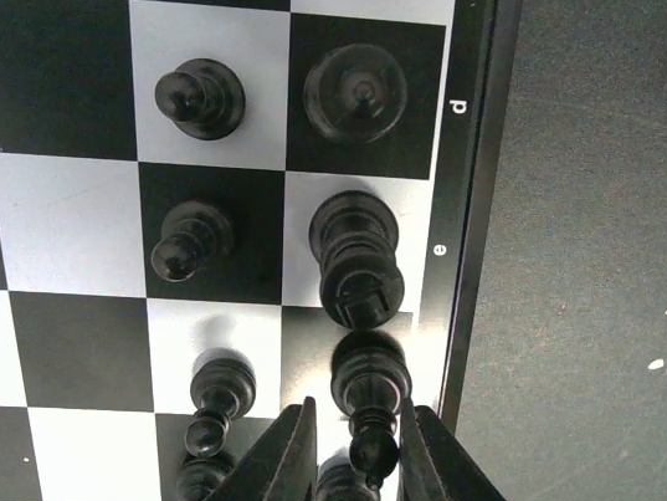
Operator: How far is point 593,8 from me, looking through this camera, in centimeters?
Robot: 11.1
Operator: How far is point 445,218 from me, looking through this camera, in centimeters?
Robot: 11.0
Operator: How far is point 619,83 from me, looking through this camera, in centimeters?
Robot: 11.5
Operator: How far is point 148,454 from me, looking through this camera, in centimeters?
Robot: 12.9
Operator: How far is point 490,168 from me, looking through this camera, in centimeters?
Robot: 10.8
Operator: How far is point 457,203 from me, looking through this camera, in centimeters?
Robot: 10.9
